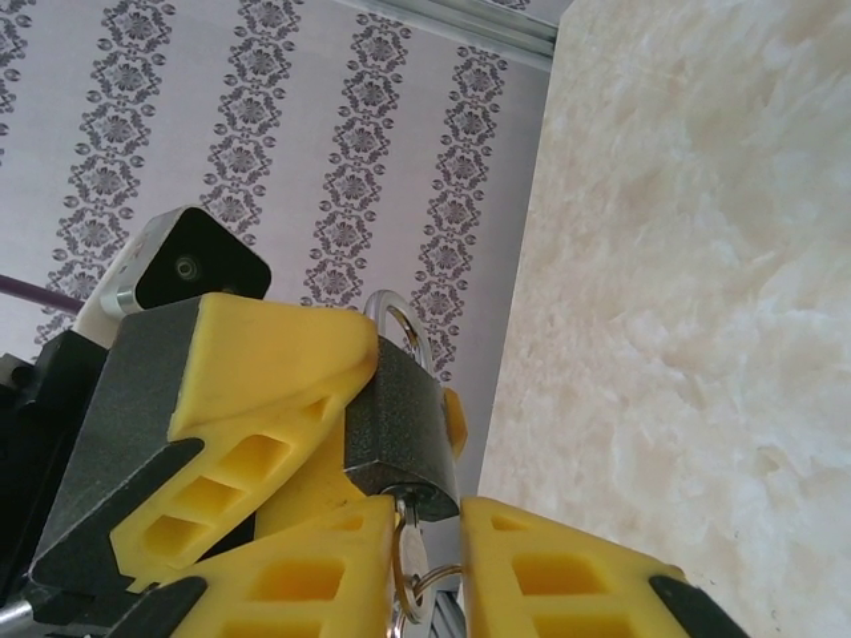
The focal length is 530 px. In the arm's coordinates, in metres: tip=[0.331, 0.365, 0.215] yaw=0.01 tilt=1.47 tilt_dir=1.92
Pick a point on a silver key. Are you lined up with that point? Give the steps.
Silver key: at (411, 556)
Going straight down, the gripper lands at: (429, 522)
Gap right in the picture ≈ -0.007 m
Gap up in the picture ≈ -0.003 m
Picture right, in the arm's axes = (cos(yaw), sin(yaw)) = (cos(0.01), sin(0.01)) = (1.000, 0.010)
Picture up, in the arm's axes = (-sin(yaw), cos(yaw)) = (-0.010, 1.000)
Move = gap right · picture right + gap up · picture up = -0.007 · (1.000, 0.010) + (-0.003) · (-0.010, 1.000) = (-0.007, -0.003) m
New position = tip + move = (0.331, 0.365) + (-0.007, -0.003) = (0.324, 0.362) m
Distance to move = √((-0.007)² + (-0.003)²) = 0.008 m
Lined up (within 0.02 m)? 0.008 < 0.02, so yes
